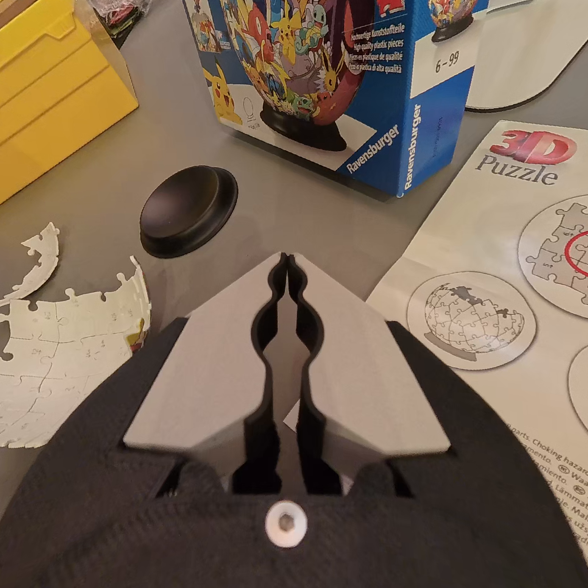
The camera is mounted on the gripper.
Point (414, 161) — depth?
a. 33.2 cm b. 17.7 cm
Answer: b. 17.7 cm
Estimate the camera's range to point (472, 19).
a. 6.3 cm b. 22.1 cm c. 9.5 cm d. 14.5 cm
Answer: d. 14.5 cm
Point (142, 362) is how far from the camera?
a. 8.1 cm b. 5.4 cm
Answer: a. 8.1 cm
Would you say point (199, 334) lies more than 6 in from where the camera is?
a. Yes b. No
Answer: b. No
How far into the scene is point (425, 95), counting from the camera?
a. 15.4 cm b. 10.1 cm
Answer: a. 15.4 cm
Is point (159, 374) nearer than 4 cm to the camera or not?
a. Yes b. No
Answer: b. No
